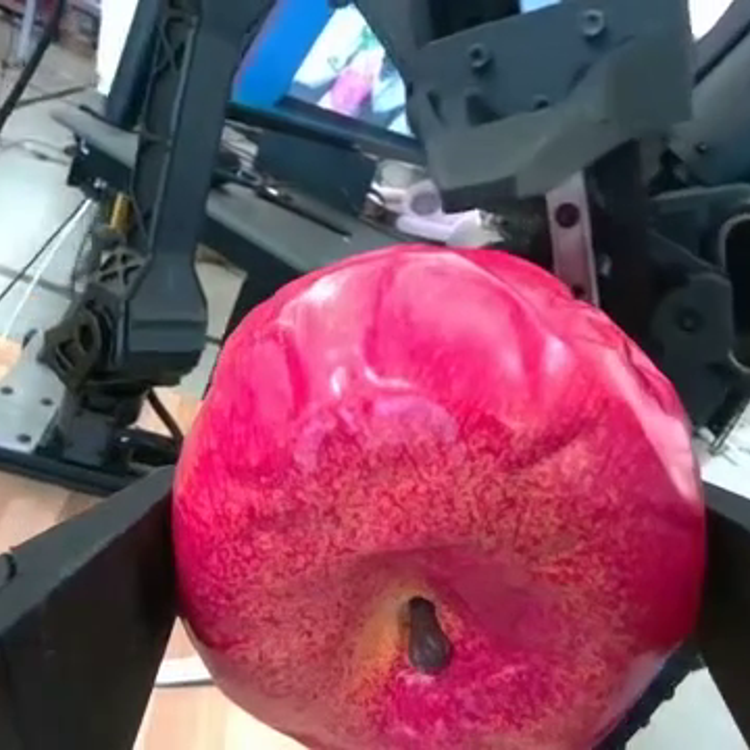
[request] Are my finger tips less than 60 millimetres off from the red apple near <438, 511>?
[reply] Yes.
